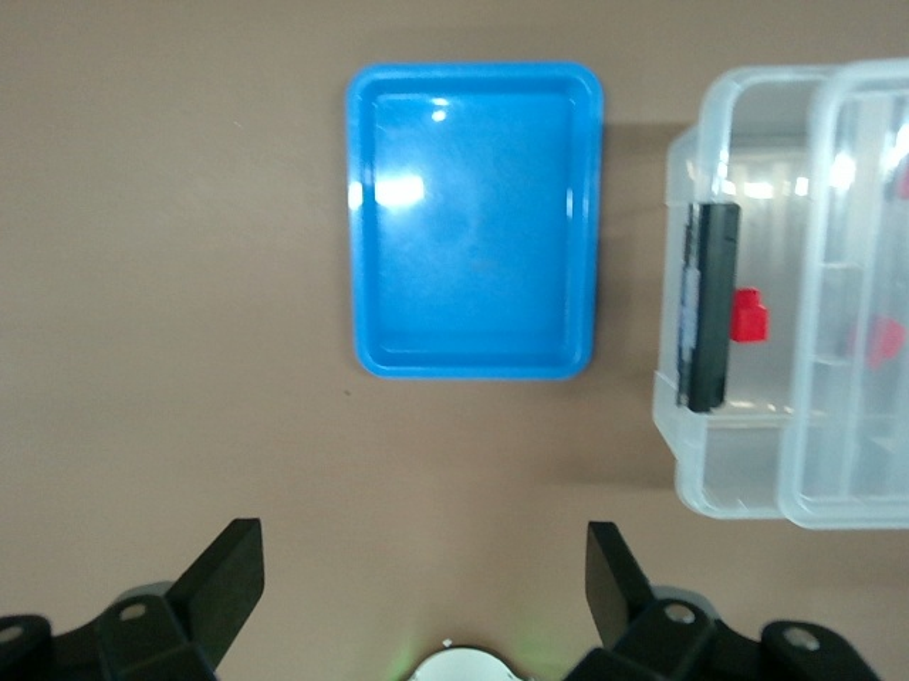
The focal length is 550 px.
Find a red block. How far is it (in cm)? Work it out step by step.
Position in the image: (749, 317)
Endpoints: (749, 287), (749, 342)
Apparent span = 342 - 287 = 55 px
True span ≈ 6.1 cm
Distance from the camera = focal length · true span / apparent span = 550 · 6.1 / 55 = 61.0 cm
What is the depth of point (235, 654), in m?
0.743
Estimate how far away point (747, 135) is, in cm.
56.8
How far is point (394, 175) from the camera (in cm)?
60.3
